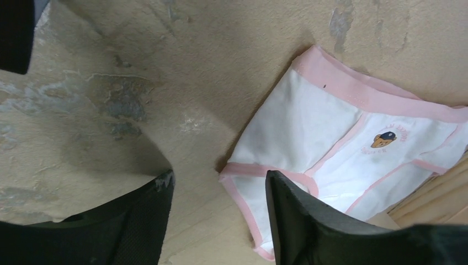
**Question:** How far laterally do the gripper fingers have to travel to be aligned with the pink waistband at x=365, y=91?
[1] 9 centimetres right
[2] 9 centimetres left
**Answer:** [1] 9 centimetres right

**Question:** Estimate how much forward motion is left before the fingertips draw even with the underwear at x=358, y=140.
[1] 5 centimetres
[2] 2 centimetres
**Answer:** [1] 5 centimetres

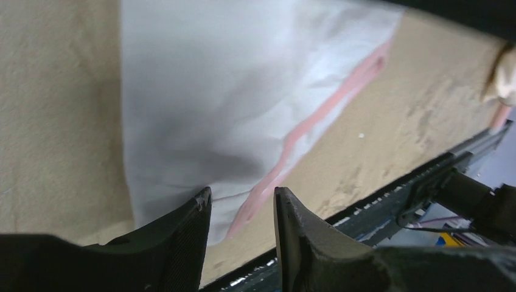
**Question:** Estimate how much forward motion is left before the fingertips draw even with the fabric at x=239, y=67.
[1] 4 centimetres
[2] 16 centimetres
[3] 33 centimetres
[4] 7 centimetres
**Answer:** [1] 4 centimetres

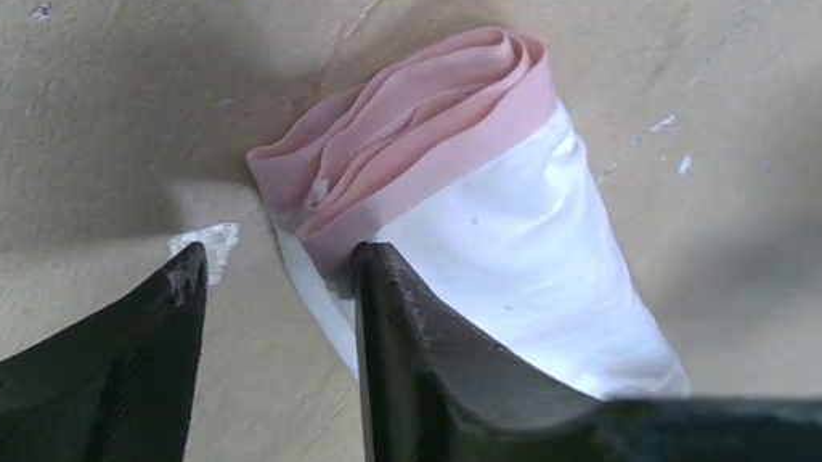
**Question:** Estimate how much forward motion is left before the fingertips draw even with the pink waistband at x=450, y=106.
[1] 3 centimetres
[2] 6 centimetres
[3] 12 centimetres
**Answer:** [1] 3 centimetres

